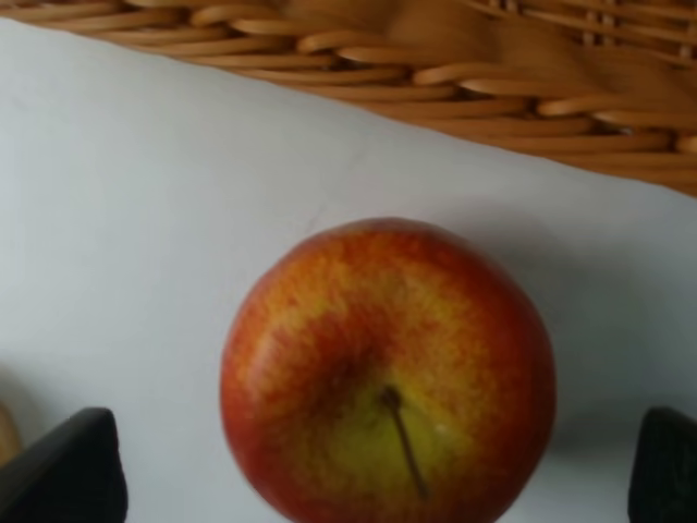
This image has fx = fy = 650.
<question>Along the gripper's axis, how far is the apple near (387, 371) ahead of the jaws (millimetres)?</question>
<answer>Around 18 mm forward.</answer>
